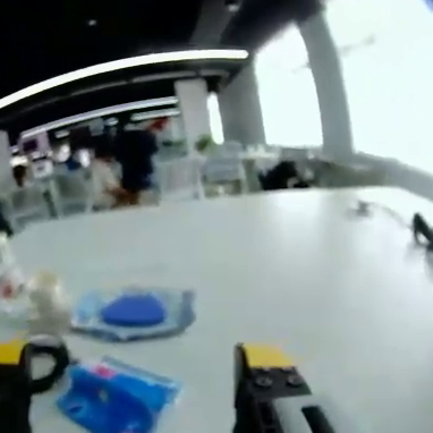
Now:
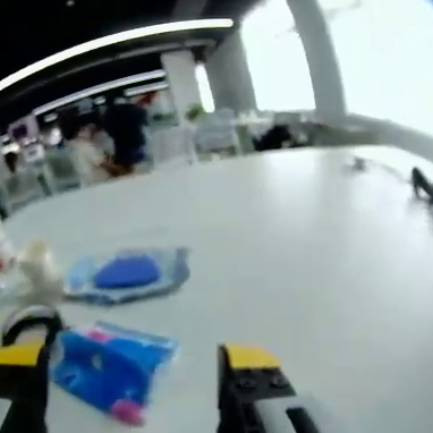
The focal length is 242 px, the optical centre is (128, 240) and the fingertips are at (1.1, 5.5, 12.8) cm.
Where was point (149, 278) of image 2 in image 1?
[155, 318]
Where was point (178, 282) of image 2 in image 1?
[183, 326]
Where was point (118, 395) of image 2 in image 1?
[123, 428]
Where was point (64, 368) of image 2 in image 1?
[70, 399]
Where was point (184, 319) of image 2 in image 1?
[188, 360]
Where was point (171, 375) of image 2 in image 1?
[175, 414]
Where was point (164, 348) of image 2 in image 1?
[169, 388]
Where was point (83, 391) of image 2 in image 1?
[89, 422]
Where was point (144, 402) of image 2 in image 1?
out of view
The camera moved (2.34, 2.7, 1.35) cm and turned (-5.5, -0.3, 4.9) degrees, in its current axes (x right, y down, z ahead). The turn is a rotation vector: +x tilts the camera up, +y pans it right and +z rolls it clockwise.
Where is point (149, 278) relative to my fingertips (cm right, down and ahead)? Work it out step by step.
Match in image 1: (155, 318)
Lens distortion: too large to triangulate
Depth ~ 37.4 cm
Right of the camera ~ 3.1 cm
Down from the camera ~ 6.0 cm
From the fingertips = (right, down, depth) - fingertips = (3.1, 6.0, 37.4) - (1.1, 5.5, 12.8) = (2.0, 0.5, 24.6) cm
Between the fingers? no
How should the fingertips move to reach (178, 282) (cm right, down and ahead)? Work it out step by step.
Match in image 1: (183, 326)
Lens distortion: too large to triangulate
Depth ~ 33.8 cm
Right of the camera ~ 7.1 cm
Down from the camera ~ 6.1 cm
From the fingertips = (right, down, depth) - fingertips = (7.1, 6.1, 33.8) - (1.1, 5.5, 12.8) = (6.0, 0.6, 21.0) cm
Between the fingers? no
